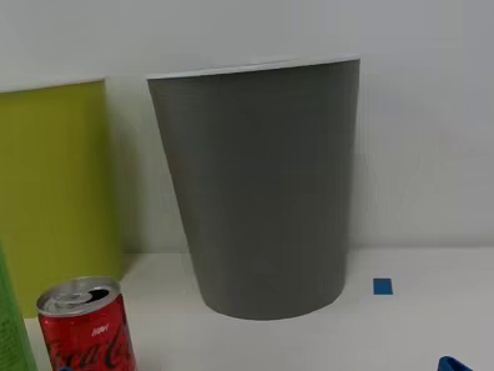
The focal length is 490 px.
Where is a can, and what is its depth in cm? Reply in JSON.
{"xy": [91, 362], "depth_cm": 30.3}
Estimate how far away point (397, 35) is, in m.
0.524
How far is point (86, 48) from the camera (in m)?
0.573
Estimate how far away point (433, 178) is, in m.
0.575
